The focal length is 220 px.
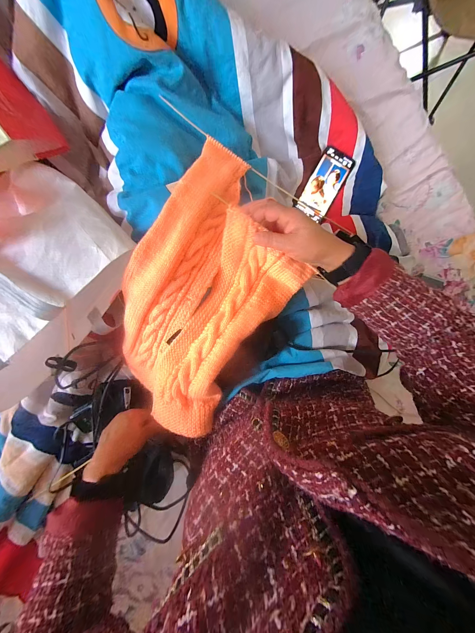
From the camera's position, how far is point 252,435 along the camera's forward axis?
0.775ft

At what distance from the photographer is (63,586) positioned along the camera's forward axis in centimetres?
24.4

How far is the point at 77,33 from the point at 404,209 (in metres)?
0.660

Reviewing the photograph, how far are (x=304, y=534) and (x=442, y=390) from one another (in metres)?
0.196

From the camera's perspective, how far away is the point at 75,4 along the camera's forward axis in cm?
28.4

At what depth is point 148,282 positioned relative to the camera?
31.2 cm

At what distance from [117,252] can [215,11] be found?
0.380m

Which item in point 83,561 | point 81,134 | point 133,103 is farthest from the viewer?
point 81,134

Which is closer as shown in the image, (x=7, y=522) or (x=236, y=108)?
(x=236, y=108)

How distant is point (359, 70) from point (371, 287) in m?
0.529

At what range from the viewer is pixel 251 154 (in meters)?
0.424

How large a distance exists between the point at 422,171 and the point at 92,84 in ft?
2.187

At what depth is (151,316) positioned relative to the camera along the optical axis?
0.336 meters

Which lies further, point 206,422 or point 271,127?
point 271,127

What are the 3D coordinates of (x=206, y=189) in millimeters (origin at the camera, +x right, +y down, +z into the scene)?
(-47, -191, 325)

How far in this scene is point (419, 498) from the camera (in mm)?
140

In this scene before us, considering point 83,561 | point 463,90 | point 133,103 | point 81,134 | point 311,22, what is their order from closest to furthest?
1. point 83,561
2. point 133,103
3. point 81,134
4. point 311,22
5. point 463,90

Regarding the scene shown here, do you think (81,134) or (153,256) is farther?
(81,134)

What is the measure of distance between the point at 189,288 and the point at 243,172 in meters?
0.218

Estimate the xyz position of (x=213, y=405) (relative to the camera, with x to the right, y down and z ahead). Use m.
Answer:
(-0.039, 0.146, 0.354)

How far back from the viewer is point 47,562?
25.6 centimetres

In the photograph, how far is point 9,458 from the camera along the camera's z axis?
44.4 cm

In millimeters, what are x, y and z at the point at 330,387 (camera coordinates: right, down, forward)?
(163, 123, 379)
